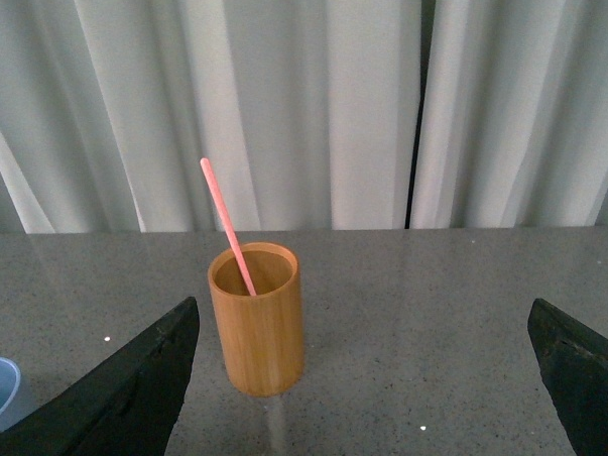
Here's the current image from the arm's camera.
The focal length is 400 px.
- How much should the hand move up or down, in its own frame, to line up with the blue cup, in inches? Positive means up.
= -7.2
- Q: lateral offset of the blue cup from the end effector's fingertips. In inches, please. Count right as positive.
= -8.8
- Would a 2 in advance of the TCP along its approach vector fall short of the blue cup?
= Yes
